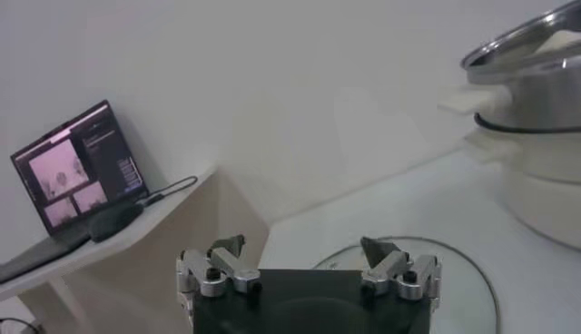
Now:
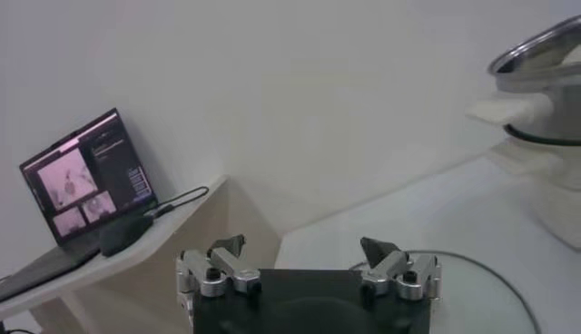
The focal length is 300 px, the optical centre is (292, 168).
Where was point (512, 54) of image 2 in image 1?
[484, 49]
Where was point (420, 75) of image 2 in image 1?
[404, 70]
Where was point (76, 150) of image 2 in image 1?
[67, 141]
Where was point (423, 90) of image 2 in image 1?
[407, 84]
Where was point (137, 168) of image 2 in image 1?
[128, 159]
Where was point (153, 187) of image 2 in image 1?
[144, 177]
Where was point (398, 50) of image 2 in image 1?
[383, 45]
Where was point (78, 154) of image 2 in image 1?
[69, 145]
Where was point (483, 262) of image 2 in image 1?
[455, 247]
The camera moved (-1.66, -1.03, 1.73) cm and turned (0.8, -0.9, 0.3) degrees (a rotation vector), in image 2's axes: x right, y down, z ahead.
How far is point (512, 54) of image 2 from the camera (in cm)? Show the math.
In image 1: (484, 49)
Lens distortion: small
Corrected for the turn = (484, 49) rotated by (-0.8, 0.9, -0.3) degrees = (489, 52)
Shift in x = 489 − 512 = -23 px
Pixels from centre = 489 − 292 = 197 px
Depth = (focal length × move right − pixels from centre × move ahead) / shift = (300 × (-1.66) − 197 × 1.73) / (-23) = (-498 − 340.81) / (-23) = -838.81 / (-23) = 36.5 cm
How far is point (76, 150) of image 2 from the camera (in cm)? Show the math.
In image 1: (67, 141)
Lens distortion: small
Corrected for the turn = (67, 141) rotated by (-0.8, 0.9, -0.3) degrees = (74, 147)
Shift in y = 147 − 150 = -3 px, too small to triangulate
Depth ≈ 74.5 cm
